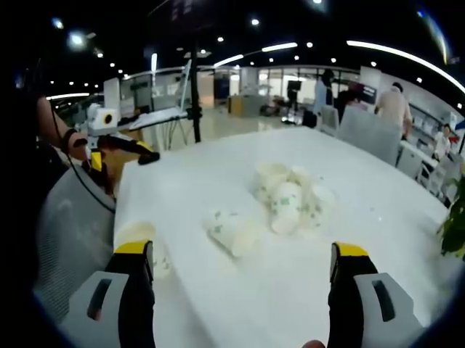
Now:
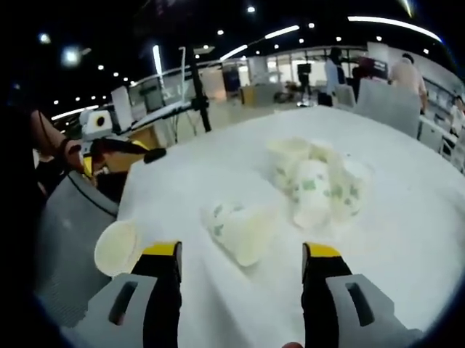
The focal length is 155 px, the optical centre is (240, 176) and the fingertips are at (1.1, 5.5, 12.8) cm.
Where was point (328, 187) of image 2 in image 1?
[299, 204]
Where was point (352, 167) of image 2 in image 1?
[320, 191]
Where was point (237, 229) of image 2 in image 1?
[233, 229]
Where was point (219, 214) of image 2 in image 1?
[219, 217]
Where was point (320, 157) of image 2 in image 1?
[295, 181]
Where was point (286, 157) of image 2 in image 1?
[269, 179]
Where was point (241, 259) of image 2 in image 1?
[235, 251]
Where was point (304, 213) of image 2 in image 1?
[280, 222]
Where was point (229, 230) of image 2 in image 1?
[226, 230]
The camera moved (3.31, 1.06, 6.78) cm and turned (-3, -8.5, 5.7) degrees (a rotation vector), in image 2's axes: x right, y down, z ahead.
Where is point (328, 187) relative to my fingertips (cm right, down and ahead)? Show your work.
In image 1: (299, 204)
Lens distortion: too large to triangulate
Estimated depth ~ 18.5 cm
Right of the camera ~ 11.9 cm
Down from the camera ~ 1.5 cm
Offset = (right, down, depth) - fingertips = (11.9, 1.5, 18.5) - (1.1, 5.5, 12.8) = (10.8, -4.0, 5.7) cm
Between the fingers? no
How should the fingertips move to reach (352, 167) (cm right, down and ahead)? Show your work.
In image 1: (320, 191)
Lens distortion: too large to triangulate
Estimated depth ~ 16.7 cm
Right of the camera ~ 15.1 cm
Down from the camera ~ -1.3 cm
Offset = (right, down, depth) - fingertips = (15.1, -1.3, 16.7) - (1.1, 5.5, 12.8) = (14.0, -6.8, 3.9) cm
Between the fingers? no
